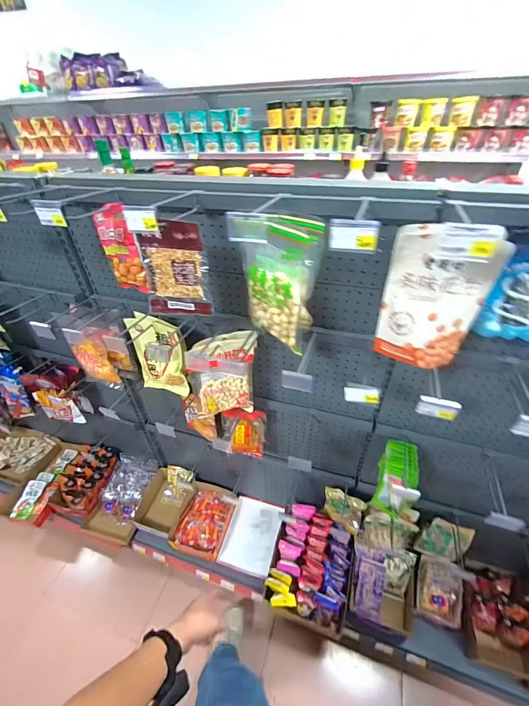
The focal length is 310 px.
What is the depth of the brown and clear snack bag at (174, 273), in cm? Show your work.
Endpoints: (166, 219), (183, 314)
Physical size ≈ 19.9 cm
Size in pixels = √((183 - 166)² + (314 - 219)²) = 97 px
Distance = focal length × physical size / size in pixels = 310 × 19.9 / 97 = 63.6 cm
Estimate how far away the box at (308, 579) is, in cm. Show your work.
Endpoints: (326, 513), (298, 620)
Physical size ≈ 43.7 cm
Size in pixels = √((326 - 298)² + (620 - 513)²) = 111 px
Distance = focal length × physical size / size in pixels = 310 × 43.7 / 111 = 122.0 cm
